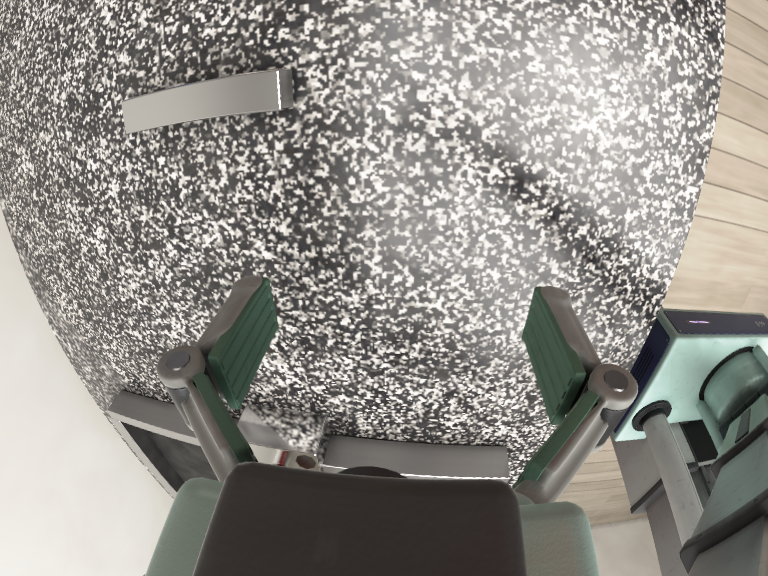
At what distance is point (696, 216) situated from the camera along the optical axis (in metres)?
1.072

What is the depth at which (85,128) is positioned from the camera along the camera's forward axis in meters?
0.263

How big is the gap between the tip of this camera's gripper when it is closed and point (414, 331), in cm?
21.4

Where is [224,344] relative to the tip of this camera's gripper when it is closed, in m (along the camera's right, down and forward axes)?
(-0.053, 0.010, -0.035)

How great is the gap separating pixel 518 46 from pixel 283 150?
0.190 metres

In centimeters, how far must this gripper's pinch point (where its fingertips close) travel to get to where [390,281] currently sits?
18.4

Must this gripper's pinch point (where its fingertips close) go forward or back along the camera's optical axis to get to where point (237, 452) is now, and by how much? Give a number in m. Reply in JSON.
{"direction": "back", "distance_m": 0.064}

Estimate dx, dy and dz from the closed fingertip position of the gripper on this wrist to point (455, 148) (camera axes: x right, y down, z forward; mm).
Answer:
(46, -108, 116)

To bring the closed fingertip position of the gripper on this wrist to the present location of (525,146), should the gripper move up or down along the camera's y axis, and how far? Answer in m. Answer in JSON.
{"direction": "up", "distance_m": 0.110}

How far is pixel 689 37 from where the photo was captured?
0.167 meters

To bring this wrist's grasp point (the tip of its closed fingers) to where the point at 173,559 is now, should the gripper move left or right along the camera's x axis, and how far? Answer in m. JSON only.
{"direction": "left", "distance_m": 0.038}

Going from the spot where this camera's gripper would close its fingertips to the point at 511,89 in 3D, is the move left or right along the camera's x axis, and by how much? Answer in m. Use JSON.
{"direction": "right", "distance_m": 0.083}

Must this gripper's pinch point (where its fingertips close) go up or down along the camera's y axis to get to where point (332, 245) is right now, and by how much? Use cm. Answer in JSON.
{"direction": "up", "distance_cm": 4.3}

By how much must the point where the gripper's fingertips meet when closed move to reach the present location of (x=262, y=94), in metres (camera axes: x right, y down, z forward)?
(-0.089, -0.139, 0.083)

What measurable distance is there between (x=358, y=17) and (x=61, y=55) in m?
0.313

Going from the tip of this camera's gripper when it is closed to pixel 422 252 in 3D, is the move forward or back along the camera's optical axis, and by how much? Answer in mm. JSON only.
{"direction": "forward", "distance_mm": 165}

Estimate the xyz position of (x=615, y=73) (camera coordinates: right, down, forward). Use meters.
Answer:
(0.168, -0.156, 0.200)

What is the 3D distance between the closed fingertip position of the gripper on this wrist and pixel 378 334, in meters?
0.220

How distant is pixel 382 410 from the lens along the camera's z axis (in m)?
0.415

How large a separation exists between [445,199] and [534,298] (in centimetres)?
16.6
